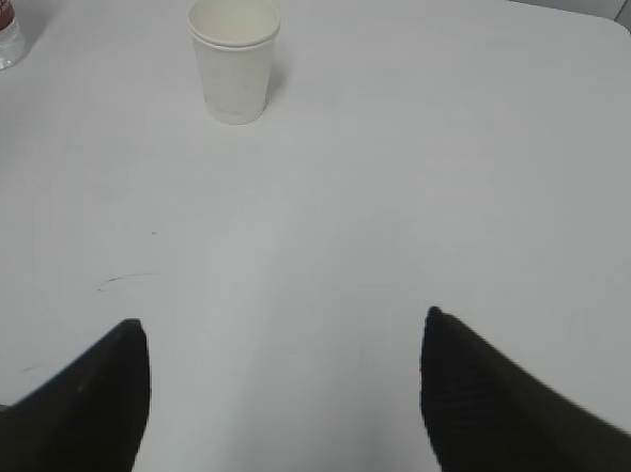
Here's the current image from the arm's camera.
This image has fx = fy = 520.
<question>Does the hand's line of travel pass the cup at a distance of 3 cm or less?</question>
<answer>no</answer>
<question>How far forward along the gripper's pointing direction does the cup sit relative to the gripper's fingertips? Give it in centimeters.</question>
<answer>about 38.5 cm</answer>
